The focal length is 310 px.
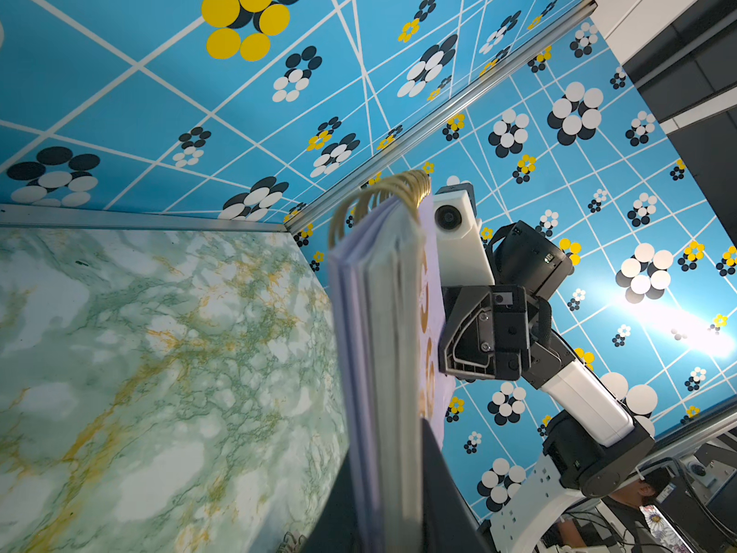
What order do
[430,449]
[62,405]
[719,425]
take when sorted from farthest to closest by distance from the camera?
[719,425] > [62,405] > [430,449]

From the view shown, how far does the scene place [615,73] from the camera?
73.2 cm

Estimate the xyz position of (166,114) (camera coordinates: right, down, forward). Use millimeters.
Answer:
(-211, -160, 330)

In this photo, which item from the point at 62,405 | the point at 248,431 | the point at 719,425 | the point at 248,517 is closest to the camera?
the point at 62,405

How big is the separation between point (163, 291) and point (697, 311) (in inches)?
44.41

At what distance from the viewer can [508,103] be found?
0.77m

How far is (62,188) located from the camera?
339 millimetres

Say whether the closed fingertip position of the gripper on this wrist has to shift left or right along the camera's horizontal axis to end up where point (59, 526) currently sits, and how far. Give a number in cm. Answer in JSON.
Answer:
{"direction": "left", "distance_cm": 20.9}

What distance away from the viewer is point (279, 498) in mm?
388

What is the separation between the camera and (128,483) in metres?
0.27

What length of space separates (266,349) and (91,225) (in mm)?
263

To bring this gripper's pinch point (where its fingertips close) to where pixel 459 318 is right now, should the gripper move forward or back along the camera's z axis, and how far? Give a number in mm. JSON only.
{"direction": "forward", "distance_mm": 123}

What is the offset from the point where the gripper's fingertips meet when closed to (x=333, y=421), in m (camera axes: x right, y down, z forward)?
(-0.065, 0.194, 0.469)

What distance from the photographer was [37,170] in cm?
30.6

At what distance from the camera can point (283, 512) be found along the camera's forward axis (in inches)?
14.99

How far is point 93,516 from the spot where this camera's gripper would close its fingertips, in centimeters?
27.1

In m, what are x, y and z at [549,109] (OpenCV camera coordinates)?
(0.471, -0.406, 0.759)

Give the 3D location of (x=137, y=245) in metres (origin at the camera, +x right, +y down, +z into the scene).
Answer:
(-0.279, -0.037, 0.393)

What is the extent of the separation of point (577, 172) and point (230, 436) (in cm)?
90.5

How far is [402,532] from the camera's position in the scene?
2.38 inches

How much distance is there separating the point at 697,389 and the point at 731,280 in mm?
269

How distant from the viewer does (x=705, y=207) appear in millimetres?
719

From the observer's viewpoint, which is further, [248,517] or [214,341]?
[214,341]

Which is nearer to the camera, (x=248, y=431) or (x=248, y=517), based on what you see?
(x=248, y=517)

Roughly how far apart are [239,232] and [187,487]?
0.42 meters

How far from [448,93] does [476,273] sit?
0.64m

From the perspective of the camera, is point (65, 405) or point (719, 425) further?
point (719, 425)
